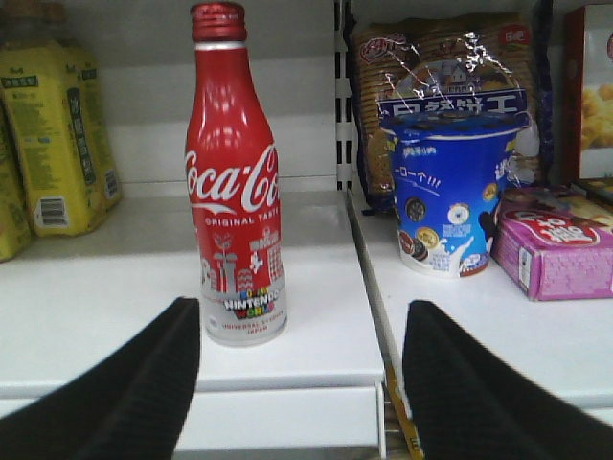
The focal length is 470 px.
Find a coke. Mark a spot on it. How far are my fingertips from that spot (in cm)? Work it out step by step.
Where the fingertips would meet: pixel (305, 330), depth ≈ 12.0 cm
Coke: pixel (231, 152), depth ≈ 24.5 cm
Forward = object depth − fingertip depth = 24.5 − 12.0 = 12.5 cm
Right of the fingertips ≈ -3.9 cm
Down from the fingertips ≈ -6.1 cm
Straight-line distance = √(forward² + right² + down²) = √(12.5² + (-3.9)² + (-6.1)²) = 14.4 cm
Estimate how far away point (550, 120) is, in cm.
48.2
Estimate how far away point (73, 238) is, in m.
0.465
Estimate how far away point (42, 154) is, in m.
0.442
